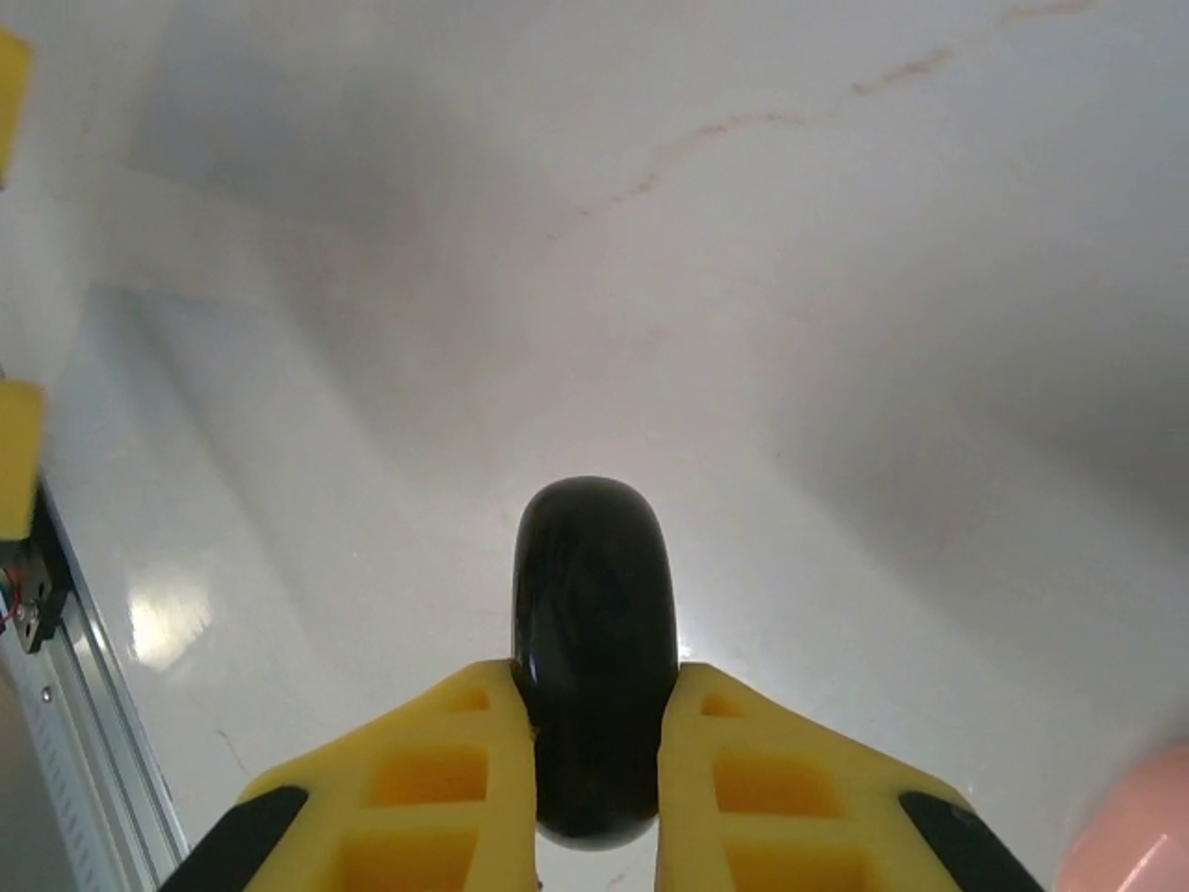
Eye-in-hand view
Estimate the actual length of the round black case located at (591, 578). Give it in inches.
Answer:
1.8
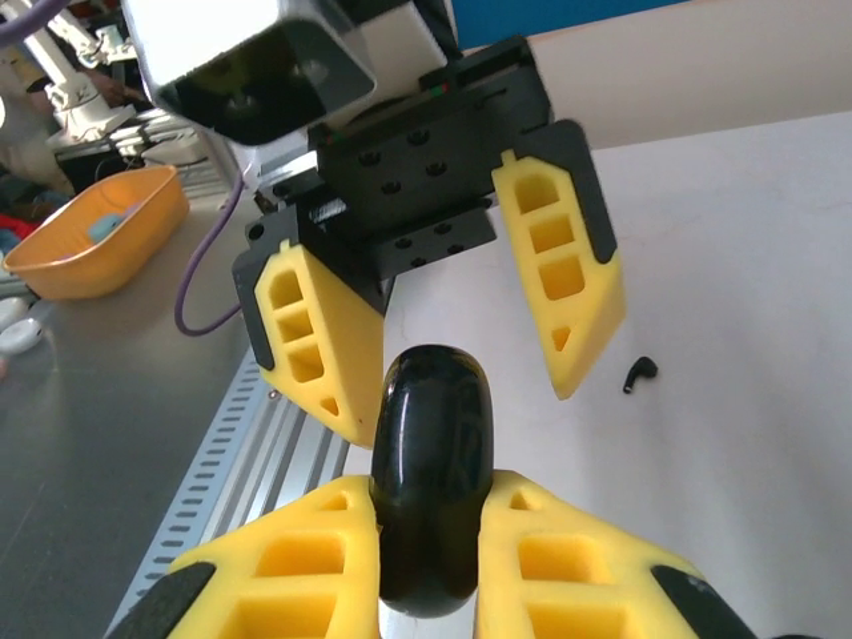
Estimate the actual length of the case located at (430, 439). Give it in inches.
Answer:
1.7
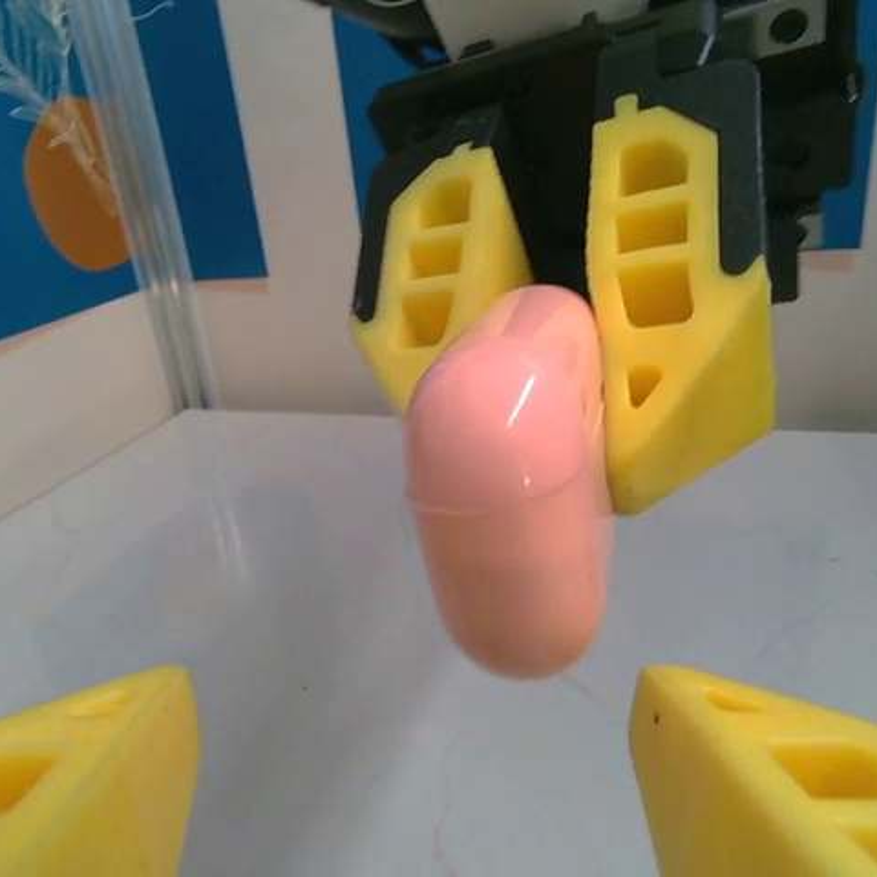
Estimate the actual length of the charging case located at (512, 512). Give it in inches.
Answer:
1.9
